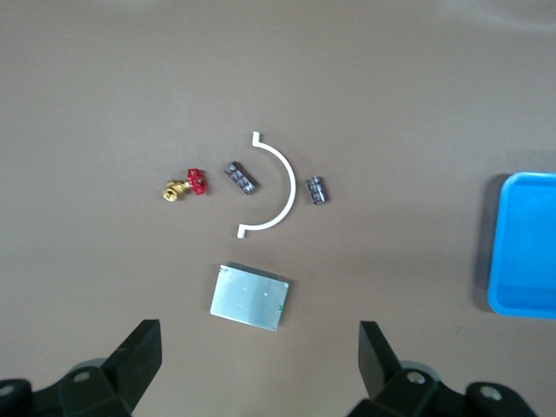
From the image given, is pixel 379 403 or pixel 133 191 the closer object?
pixel 379 403

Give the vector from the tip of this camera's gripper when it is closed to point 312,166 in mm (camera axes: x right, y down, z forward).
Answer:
(69, -148, 466)

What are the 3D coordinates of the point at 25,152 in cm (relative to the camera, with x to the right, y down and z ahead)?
(-50.2, -11.8, 65.6)

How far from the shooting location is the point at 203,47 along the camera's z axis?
0.615 meters

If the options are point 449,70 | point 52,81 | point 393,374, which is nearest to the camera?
point 393,374

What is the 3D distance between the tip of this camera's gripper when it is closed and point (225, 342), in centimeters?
56.3

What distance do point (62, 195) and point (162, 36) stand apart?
0.366 metres

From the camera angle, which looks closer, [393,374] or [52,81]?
[393,374]

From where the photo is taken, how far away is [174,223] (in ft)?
2.159

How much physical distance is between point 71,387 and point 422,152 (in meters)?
0.629

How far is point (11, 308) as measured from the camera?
69.6 centimetres

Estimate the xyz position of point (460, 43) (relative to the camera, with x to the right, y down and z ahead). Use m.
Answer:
(0.319, -0.298, 0.590)

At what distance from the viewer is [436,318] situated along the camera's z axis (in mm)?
650

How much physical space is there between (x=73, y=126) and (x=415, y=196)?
0.667 m

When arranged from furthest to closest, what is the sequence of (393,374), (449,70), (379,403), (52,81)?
(52,81) → (449,70) → (393,374) → (379,403)

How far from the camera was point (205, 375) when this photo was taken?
691 mm

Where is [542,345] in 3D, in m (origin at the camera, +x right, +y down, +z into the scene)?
(0.504, 0.257, 0.644)

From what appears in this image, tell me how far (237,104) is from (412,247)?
42.3cm

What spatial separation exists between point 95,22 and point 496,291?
88.8 centimetres

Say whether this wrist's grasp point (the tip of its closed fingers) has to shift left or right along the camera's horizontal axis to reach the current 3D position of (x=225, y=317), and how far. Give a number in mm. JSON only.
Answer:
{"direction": "left", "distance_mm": 95}

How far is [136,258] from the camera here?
2.198 ft

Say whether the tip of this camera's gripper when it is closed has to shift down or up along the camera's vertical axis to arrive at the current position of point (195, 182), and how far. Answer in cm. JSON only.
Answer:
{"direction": "up", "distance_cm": 11.7}

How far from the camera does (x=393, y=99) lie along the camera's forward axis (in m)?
0.608

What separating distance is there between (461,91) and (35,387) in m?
1.040

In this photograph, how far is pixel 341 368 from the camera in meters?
0.672

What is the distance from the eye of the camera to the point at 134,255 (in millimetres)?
670

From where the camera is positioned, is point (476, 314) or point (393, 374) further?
point (476, 314)
